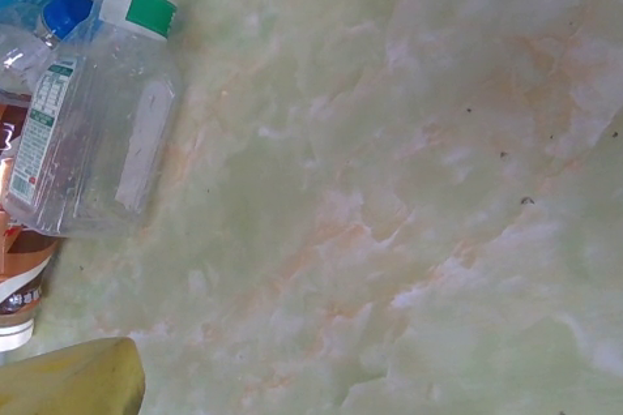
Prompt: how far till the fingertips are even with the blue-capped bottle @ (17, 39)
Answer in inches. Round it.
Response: I'd say 10 in.

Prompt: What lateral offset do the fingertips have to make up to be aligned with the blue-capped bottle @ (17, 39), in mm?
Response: That's 234 mm to the left.

